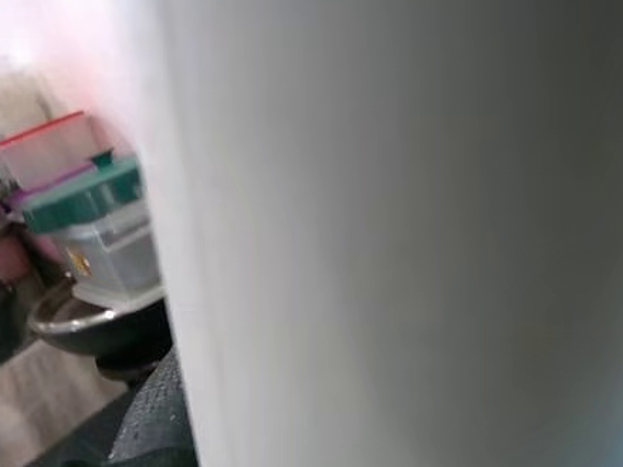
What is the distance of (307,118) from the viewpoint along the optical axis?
0.169 feet

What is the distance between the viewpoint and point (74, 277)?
1023 mm

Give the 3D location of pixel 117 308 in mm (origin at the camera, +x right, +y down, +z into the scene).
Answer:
(-293, 113, 886)

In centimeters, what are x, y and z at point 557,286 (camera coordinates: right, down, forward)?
(2.3, 0.5, 5.5)

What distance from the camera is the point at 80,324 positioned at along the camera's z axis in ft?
2.922

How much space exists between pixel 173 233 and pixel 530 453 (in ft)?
0.140

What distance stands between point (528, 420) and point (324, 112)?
36 mm

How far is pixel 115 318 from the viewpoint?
2.894 feet

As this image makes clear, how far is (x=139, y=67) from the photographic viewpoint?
6.1cm

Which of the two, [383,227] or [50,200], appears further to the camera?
[50,200]

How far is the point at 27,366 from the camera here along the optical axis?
1093 mm

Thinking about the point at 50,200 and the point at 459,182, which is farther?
the point at 50,200

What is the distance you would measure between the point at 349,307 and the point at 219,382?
0.73 inches

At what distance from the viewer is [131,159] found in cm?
101.7

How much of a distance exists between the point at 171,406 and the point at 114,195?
912 mm

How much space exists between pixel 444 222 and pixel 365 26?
0.73 inches

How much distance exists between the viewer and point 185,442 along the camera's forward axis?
6.8 centimetres

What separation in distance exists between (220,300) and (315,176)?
0.058 feet

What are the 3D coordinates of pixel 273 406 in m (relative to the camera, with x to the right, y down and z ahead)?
(-0.004, 0.018, 0.060)

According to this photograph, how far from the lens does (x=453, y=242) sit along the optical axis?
5.2cm
